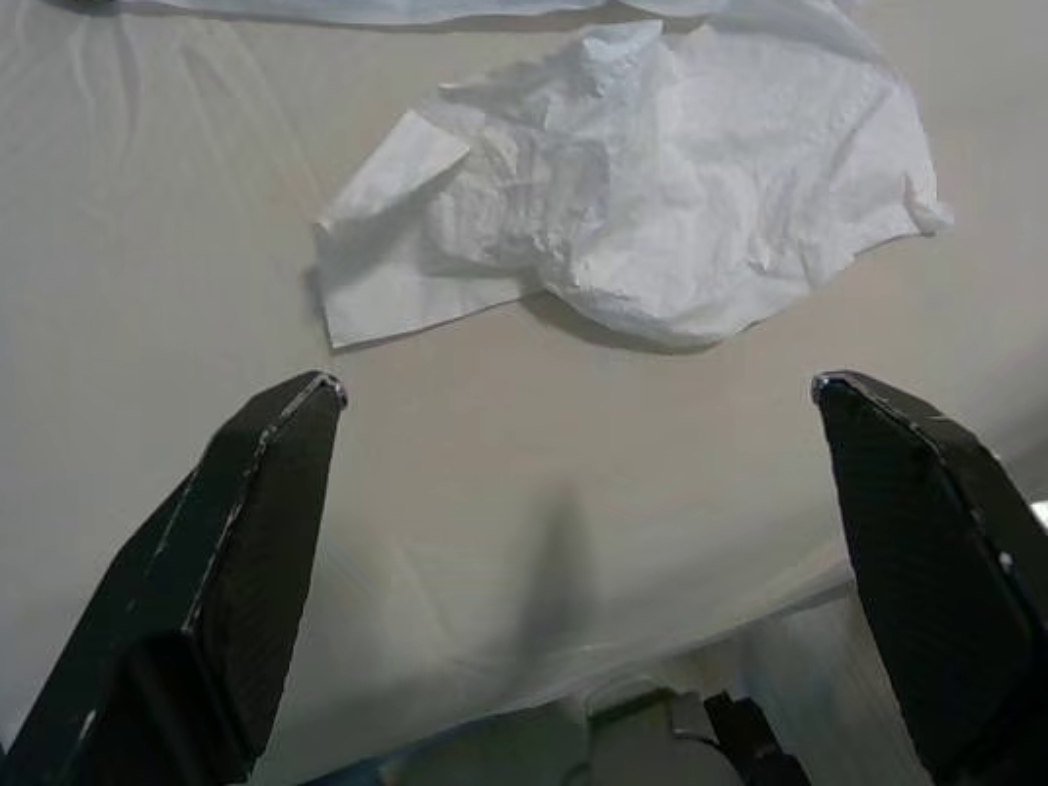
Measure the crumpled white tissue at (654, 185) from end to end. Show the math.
Physical size ≈ 15.0 cm
Endpoints: (347, 183), (936, 187)
Size in the image = √((936 - 347)² + (187 - 183)²) = 589 px
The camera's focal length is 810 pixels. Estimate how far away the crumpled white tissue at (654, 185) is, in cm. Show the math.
Depth = focal length × physical size / size in the image = 810 × 15.0 / 589 = 20.6 cm
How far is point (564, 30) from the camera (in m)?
0.250
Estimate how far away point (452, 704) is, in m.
0.213
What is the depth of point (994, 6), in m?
0.211
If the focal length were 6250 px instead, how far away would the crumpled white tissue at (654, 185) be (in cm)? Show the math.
Depth = focal length × physical size / size in the image = 6250 × 15.0 / 589 = 159.2 cm
